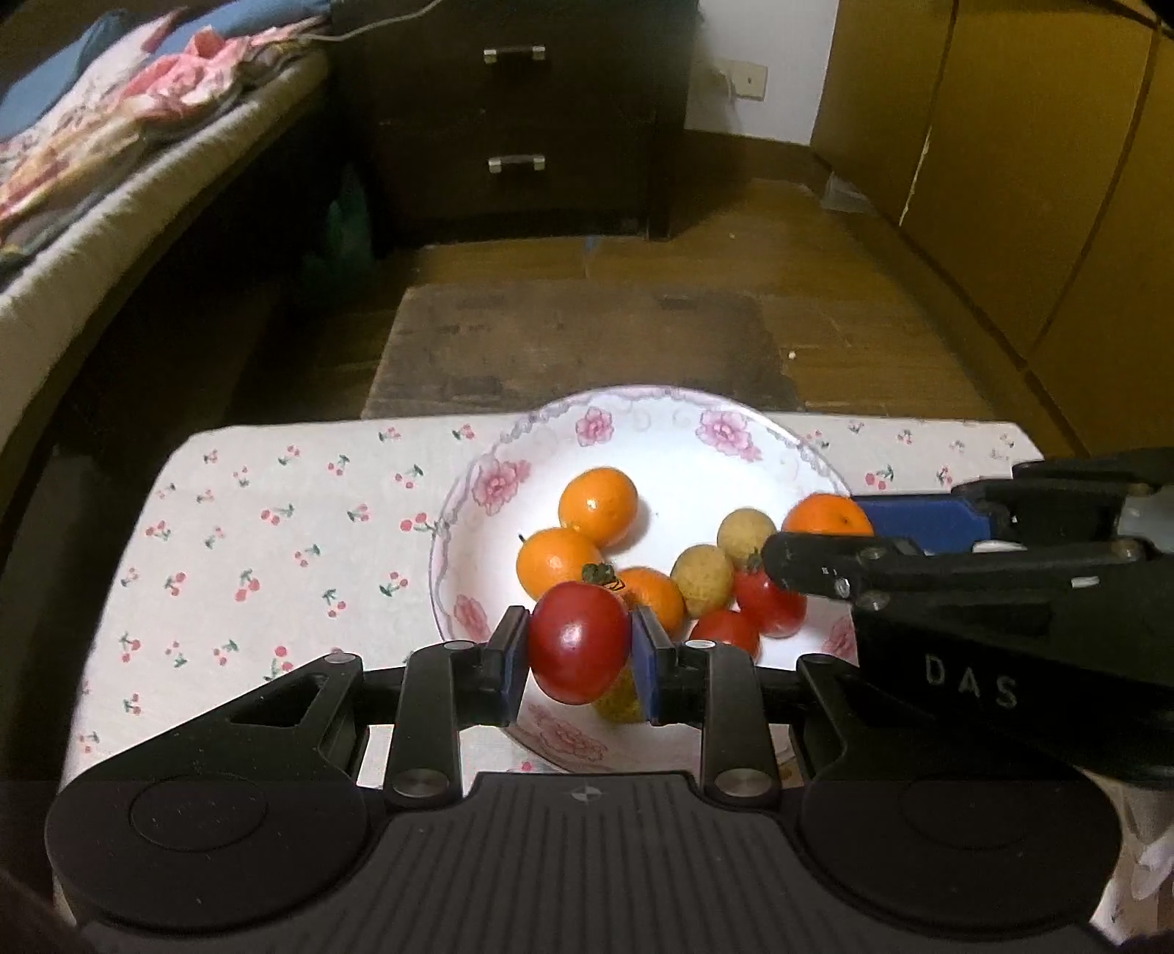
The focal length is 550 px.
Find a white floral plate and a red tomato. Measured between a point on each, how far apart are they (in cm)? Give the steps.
White floral plate: pixel (698, 455), depth ≈ 26.5 cm
Red tomato: pixel (580, 630), depth ≈ 13.9 cm
Gap across the image ≈ 7.9 cm
Depth gap = 26.5 − 13.9 = 12.6 cm
Straight-line distance = √(gap across the image² + depth gap²) = √(7.9² + 12.6²) = 14.9 cm
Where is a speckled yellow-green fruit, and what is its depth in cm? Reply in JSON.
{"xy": [613, 710], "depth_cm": 18.5}
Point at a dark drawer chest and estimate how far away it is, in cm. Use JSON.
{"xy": [495, 117], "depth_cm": 70.8}
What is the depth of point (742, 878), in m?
0.045
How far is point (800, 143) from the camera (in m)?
1.099
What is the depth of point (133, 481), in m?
0.280
